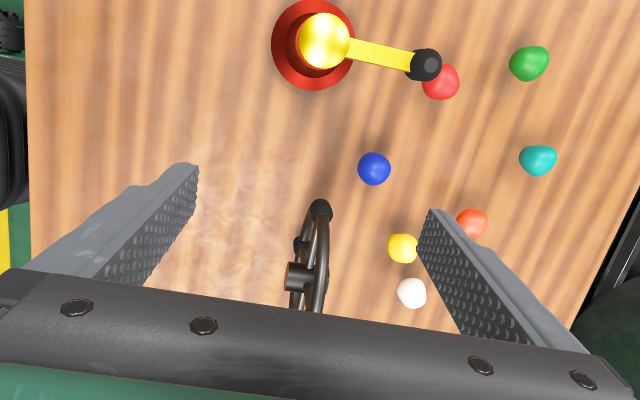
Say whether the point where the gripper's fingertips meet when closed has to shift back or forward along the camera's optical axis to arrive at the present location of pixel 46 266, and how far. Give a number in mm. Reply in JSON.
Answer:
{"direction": "back", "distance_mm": 98}

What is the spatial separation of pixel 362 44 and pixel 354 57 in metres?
0.016

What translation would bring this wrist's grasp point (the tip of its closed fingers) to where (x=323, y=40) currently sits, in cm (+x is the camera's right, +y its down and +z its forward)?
(0.7, -17.5, 22.4)

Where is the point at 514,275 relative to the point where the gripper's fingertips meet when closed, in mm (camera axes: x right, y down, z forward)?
(71, 22, -52)

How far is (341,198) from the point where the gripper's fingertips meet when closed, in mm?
451

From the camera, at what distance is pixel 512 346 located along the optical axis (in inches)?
3.07

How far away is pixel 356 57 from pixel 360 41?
17 millimetres

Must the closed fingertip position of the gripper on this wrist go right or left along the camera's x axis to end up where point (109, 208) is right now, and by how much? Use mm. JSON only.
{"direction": "left", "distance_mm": 62}

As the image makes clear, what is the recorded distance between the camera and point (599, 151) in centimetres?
65.5

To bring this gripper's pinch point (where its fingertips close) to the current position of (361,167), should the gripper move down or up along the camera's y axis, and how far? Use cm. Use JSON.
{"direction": "up", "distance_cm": 5.2}

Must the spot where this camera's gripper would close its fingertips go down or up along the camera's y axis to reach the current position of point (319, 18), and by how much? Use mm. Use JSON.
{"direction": "up", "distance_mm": 197}

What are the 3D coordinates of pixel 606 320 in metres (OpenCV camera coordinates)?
(1.101, 0.463, 1.474)

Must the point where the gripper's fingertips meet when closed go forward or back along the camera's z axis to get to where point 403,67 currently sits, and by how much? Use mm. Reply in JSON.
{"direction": "forward", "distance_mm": 256}

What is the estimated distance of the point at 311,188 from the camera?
62.3 cm

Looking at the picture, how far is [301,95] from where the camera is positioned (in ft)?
1.881

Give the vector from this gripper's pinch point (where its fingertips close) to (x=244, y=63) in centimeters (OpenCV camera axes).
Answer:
(-10.5, -20.0, 36.5)

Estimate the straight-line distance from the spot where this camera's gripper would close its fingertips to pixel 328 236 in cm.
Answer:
26.9

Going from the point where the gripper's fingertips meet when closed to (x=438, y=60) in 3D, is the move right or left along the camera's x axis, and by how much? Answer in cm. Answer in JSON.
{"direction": "right", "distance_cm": 13.5}

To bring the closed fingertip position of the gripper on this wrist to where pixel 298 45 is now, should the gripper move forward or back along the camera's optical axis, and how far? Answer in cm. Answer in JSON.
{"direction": "forward", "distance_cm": 24.2}

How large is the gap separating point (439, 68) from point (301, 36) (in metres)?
0.158
